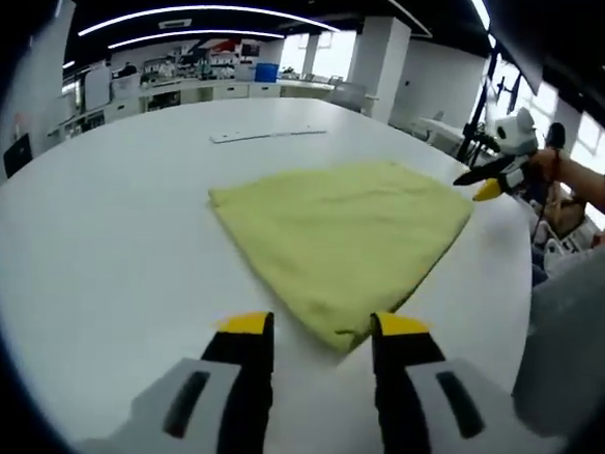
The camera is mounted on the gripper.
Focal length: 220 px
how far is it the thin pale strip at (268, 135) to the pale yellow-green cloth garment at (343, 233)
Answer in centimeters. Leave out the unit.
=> 33.6
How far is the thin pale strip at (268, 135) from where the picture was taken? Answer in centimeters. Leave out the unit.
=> 45.8
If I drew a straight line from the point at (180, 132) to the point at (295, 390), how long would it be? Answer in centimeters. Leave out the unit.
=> 57.0
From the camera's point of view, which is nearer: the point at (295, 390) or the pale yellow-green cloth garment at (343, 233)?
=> point at (295, 390)
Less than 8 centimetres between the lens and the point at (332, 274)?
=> nope
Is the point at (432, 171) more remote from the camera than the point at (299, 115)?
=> nope
